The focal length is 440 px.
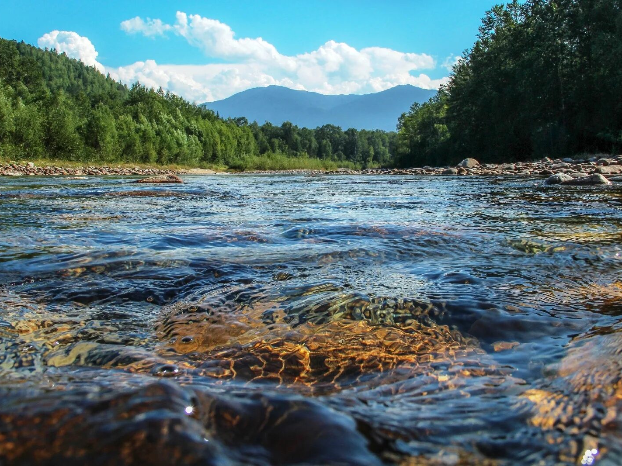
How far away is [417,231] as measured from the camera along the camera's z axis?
445 centimetres

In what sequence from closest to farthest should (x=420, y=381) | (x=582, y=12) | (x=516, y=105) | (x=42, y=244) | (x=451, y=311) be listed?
(x=420, y=381)
(x=451, y=311)
(x=42, y=244)
(x=582, y=12)
(x=516, y=105)

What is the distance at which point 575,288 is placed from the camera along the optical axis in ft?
8.20

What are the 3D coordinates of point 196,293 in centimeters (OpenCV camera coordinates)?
(-67, 35, 256)

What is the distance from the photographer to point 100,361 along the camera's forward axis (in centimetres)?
163

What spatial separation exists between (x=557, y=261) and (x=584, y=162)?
2130 centimetres

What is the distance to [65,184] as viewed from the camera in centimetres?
1504

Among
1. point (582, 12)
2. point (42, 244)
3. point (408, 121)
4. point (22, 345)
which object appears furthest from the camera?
point (408, 121)

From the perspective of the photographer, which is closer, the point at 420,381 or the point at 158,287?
the point at 420,381

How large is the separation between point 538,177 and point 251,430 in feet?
53.1

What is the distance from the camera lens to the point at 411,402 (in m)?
1.32

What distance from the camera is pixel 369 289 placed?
2.52 m

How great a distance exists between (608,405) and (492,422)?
12.3 inches

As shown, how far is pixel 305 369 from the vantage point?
161cm

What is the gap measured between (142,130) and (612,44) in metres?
53.3

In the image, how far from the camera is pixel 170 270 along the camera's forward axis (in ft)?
10.0

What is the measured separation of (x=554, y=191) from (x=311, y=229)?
6.56m

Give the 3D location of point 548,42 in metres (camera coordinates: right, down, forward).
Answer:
(15.71, -12.64, 29.15)

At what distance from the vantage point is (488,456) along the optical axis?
3.34 ft

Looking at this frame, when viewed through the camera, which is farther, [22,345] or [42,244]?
[42,244]

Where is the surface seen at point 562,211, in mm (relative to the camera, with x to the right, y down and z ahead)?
(3377, -288, 5917)

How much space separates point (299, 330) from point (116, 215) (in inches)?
204
